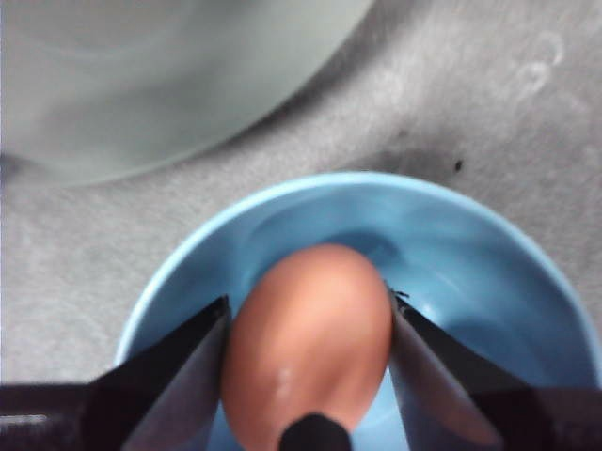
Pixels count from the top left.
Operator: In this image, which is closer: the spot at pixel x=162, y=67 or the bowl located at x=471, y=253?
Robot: The bowl located at x=471, y=253
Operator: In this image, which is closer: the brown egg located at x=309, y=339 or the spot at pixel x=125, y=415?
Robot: The spot at pixel x=125, y=415
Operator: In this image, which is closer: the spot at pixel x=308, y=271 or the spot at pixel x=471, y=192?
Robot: The spot at pixel x=308, y=271
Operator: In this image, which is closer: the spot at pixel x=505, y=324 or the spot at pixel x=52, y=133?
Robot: The spot at pixel x=505, y=324
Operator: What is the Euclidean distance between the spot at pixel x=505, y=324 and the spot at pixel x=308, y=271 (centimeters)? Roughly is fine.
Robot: 6 cm
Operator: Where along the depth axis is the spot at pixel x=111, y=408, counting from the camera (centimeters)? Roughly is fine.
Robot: 7 cm
